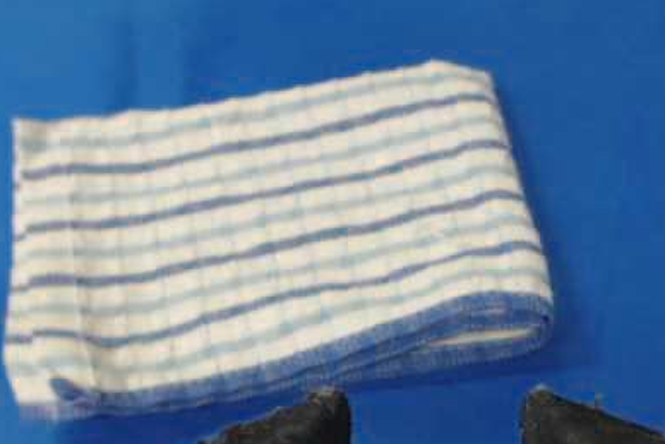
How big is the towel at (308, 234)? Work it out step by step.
Actual size: about 18.2 cm
Opposite edges: (11, 275), (526, 204)
Apparent size = sqrt((526 - 11)^2 + (275 - 204)^2) = 520 px
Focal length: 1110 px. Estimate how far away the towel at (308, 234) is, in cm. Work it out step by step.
Distance from the camera = focal length * actual size / apparent size = 1110 * 18.2 / 520 = 38.9 cm
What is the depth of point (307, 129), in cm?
42.8
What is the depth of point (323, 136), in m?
0.43
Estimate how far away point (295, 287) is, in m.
0.38
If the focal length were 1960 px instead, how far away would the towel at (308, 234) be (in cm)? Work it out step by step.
Distance from the camera = focal length * actual size / apparent size = 1960 * 18.2 / 520 = 68.6 cm
